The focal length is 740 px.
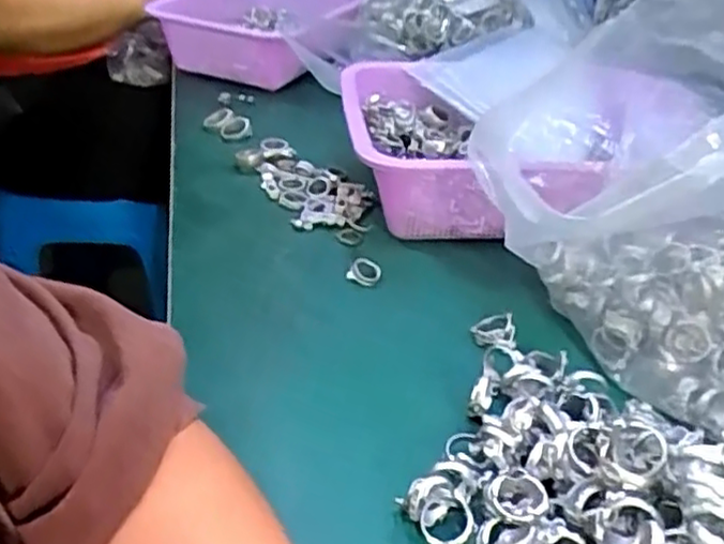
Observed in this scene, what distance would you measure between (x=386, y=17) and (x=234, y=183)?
28.7 centimetres

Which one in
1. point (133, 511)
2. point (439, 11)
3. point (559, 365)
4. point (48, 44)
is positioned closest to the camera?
point (133, 511)

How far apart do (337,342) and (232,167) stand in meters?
0.255

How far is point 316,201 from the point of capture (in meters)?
0.610

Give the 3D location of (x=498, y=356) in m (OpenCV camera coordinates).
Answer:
(0.083, 0.051, 0.453)

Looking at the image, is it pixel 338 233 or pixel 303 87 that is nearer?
pixel 338 233

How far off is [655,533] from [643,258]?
9.28 inches

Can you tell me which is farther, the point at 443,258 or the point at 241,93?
the point at 241,93

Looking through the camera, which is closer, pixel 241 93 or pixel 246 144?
pixel 246 144

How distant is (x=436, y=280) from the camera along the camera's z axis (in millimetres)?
536

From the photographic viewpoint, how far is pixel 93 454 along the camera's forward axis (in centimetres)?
26.3

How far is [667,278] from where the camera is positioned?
1.530 feet

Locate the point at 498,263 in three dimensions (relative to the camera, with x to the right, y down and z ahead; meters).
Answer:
(0.103, -0.006, 0.563)

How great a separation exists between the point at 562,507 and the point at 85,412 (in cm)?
21.3

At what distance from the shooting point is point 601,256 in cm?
49.3

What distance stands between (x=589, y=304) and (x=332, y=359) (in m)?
0.173

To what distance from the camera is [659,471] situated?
0.332m

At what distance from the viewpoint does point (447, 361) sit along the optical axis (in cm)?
46.4

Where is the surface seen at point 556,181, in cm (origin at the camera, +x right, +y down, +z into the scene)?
(13.5, -6.3, 51.5)

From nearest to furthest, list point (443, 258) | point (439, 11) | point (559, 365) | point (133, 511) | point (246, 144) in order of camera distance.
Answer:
point (133, 511)
point (559, 365)
point (443, 258)
point (246, 144)
point (439, 11)

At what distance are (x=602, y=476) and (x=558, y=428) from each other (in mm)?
42

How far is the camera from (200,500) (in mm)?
279

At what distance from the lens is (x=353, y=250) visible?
55.7 centimetres
